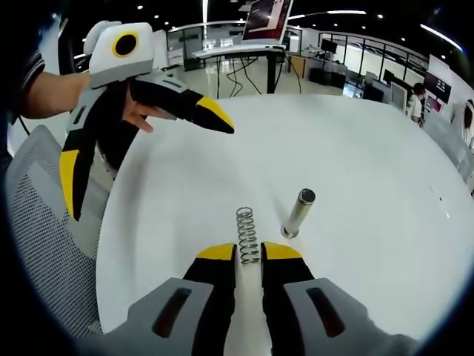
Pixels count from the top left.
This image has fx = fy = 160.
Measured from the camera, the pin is 104 millimeters away.
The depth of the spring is 132 millimeters.
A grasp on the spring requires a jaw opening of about 16 millimeters.
